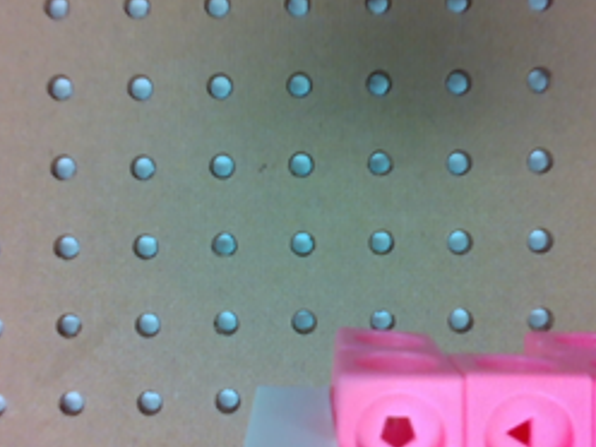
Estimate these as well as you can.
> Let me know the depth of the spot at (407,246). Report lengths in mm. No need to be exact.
229
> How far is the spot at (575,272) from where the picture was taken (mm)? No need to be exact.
229
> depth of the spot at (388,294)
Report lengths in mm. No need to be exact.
230
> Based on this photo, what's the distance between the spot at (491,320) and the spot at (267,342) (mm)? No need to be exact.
70
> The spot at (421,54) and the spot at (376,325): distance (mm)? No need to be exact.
86
